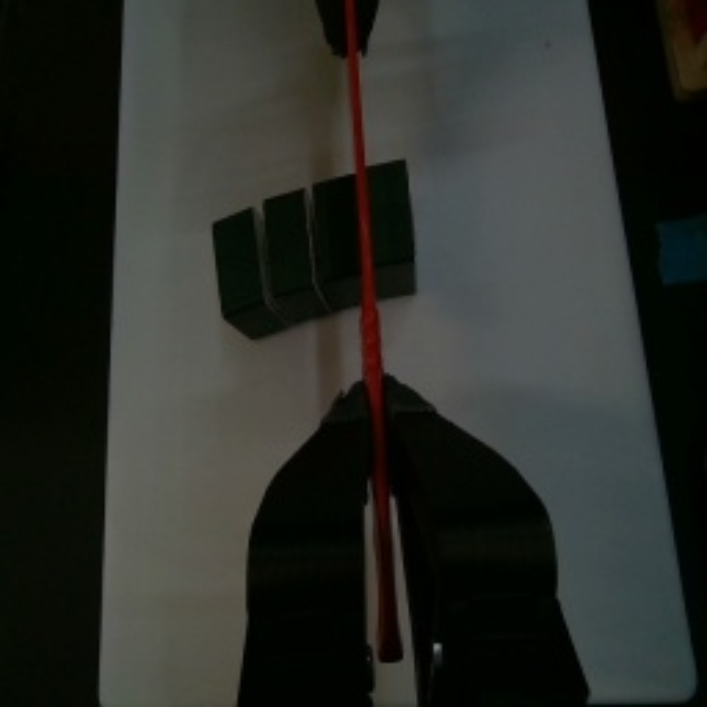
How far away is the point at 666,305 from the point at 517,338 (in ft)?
0.20

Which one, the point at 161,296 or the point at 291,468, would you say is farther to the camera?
the point at 161,296

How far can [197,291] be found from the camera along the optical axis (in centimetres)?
22.3

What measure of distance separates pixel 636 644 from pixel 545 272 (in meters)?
0.12

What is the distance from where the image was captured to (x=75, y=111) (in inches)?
9.66

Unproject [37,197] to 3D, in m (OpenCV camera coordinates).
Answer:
(-0.181, -0.066, 0.242)

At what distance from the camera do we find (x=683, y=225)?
0.606ft

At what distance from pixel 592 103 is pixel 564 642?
19.5 centimetres

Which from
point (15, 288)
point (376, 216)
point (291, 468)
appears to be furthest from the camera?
point (15, 288)

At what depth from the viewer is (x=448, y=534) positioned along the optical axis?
0.239 feet

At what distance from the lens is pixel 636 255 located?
7.38 inches

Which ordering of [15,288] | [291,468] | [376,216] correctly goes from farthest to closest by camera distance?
[15,288]
[376,216]
[291,468]

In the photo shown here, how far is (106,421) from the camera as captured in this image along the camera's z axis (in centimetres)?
22.0

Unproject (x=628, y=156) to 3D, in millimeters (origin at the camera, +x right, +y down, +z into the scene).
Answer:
(123, -67, 193)

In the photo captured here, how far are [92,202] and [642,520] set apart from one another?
0.29 meters

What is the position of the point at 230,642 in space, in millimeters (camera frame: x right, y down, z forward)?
(-57, 97, 193)

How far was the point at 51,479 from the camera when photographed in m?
0.22

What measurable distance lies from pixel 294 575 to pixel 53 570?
0.677 ft

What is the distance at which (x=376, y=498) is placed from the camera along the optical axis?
108 mm

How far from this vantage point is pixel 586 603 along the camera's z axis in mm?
174

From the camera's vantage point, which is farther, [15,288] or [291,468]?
[15,288]

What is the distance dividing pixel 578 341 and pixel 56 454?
0.26 meters

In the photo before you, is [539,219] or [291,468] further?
[539,219]
